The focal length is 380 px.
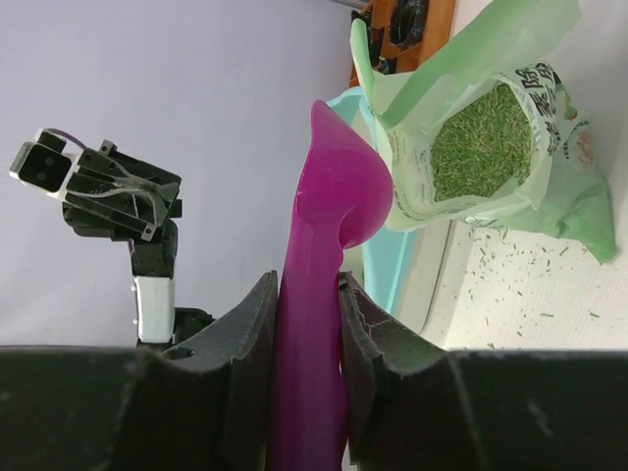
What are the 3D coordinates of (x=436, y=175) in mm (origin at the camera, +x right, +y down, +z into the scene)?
(153, -77, 480)

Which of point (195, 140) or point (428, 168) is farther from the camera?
point (195, 140)

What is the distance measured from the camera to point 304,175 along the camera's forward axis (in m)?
0.170

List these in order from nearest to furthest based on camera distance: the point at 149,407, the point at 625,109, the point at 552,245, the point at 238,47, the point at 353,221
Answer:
1. the point at 149,407
2. the point at 353,221
3. the point at 625,109
4. the point at 552,245
5. the point at 238,47

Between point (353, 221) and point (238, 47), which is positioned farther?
point (238, 47)

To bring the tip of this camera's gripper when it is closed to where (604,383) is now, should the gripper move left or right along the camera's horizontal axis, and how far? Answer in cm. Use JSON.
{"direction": "right", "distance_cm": 2.7}

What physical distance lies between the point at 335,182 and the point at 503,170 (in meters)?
0.316

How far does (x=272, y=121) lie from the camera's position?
0.972m

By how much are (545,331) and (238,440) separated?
1.525 feet

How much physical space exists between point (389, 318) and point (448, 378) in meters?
0.059

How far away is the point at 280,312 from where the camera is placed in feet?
0.397

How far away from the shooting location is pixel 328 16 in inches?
36.87

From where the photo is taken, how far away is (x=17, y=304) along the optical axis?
3.057ft

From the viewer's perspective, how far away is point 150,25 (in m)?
0.843

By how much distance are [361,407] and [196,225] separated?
97.2cm

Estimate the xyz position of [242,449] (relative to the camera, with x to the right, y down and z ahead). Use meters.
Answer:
(-0.013, 0.040, 0.072)

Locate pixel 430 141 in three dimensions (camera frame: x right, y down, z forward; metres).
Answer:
(0.146, -0.119, 0.478)

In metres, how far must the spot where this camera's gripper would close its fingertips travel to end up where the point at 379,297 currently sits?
0.458

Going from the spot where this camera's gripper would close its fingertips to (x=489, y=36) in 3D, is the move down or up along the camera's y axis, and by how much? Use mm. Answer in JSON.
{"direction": "up", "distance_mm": 168}

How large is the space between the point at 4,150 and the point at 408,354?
106.1 centimetres

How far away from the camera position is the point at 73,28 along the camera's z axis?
31.83 inches

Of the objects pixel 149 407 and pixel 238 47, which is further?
pixel 238 47

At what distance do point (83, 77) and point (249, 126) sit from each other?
1.234ft

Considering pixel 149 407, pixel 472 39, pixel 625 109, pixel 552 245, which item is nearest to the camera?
pixel 149 407

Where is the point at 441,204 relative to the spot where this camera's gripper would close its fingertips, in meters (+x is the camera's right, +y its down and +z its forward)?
(0.138, -0.051, 0.259)

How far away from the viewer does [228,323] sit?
0.093 meters

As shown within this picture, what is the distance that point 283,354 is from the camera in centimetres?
10.9
